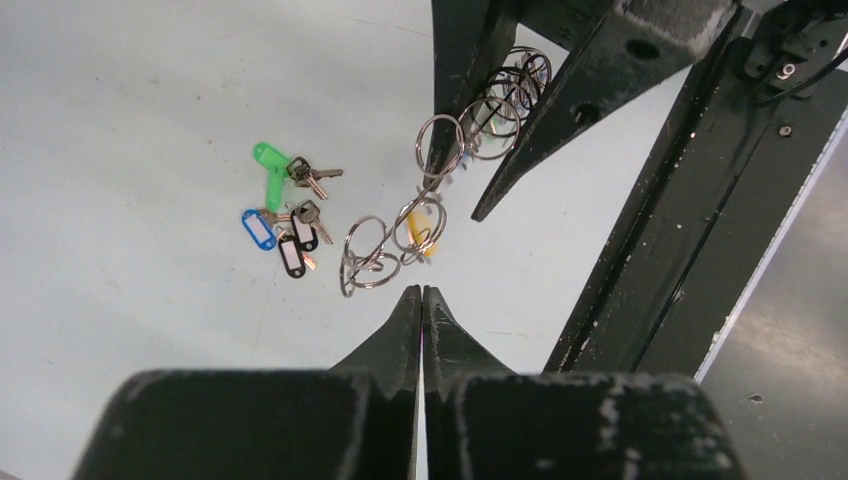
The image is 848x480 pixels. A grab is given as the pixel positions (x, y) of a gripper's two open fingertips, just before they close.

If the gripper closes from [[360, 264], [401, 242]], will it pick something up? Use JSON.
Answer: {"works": false, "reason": "slips"}

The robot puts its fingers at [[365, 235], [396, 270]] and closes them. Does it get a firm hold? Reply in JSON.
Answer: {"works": true}

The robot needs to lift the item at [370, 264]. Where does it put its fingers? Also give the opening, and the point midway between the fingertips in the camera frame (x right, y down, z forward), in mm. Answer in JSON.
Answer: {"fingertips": [[366, 245], [386, 275]], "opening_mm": 38, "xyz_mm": [-53, 21, 456]}

